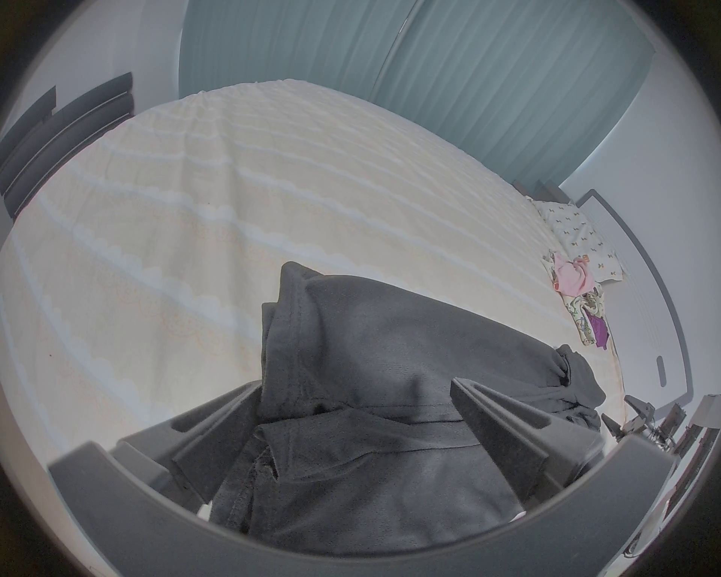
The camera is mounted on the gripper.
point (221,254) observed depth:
0.131 m
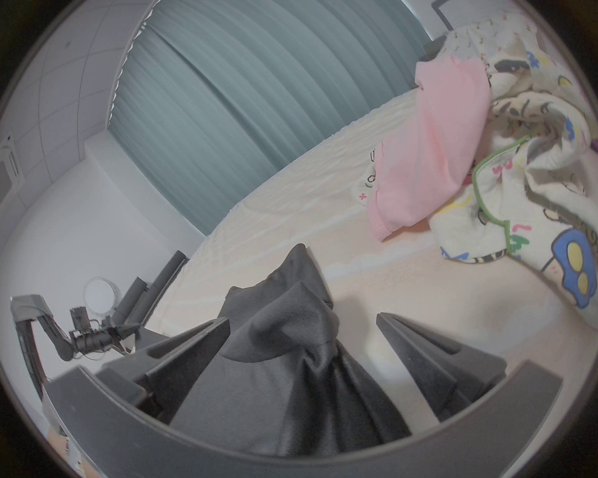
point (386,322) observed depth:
0.073 m
